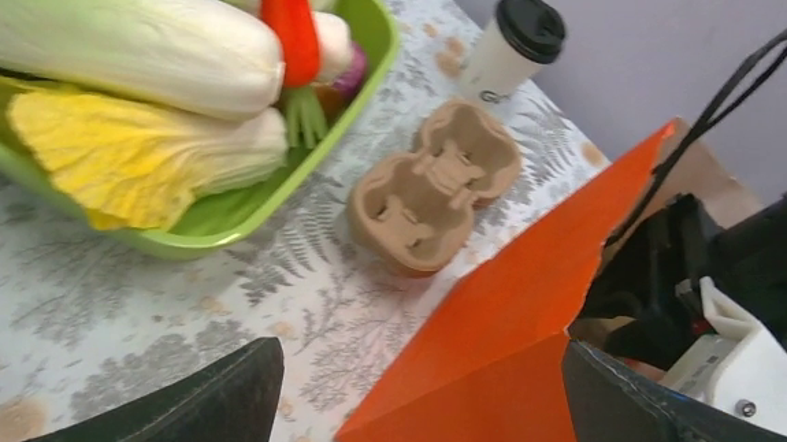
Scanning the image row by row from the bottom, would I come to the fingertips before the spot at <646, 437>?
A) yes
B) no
B)

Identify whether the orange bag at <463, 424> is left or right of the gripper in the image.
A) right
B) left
A)

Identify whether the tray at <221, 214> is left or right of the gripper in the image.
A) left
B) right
A)

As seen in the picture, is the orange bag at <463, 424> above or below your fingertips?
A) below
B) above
A)

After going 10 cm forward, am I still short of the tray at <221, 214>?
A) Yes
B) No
A)

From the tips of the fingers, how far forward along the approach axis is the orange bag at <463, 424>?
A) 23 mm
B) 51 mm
B)

